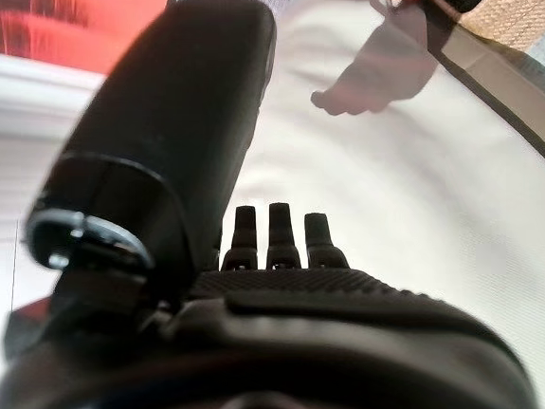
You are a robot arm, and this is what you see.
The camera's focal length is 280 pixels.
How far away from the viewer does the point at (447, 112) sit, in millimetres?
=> 359 mm
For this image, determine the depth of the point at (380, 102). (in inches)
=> 14.9 in
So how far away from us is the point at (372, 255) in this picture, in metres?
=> 0.326 m
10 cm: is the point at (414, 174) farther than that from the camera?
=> yes
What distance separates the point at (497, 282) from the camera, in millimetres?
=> 277 mm
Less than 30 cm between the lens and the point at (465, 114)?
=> no
